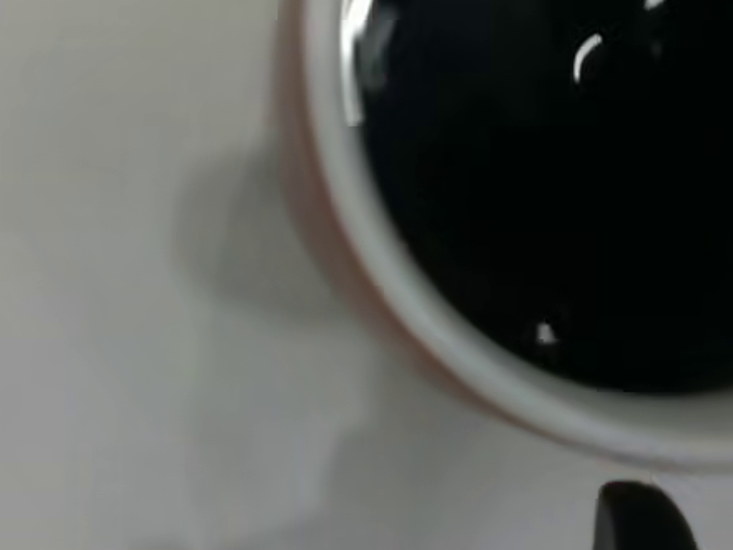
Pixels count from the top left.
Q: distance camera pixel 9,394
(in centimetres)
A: 19.6 centimetres
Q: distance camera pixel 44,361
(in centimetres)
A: 19.6 centimetres
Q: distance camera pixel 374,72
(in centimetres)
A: 19.0 centimetres
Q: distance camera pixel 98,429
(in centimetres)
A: 19.7 centimetres
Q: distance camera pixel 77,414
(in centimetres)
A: 19.6 centimetres
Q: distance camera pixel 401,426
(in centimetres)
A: 19.6 centimetres
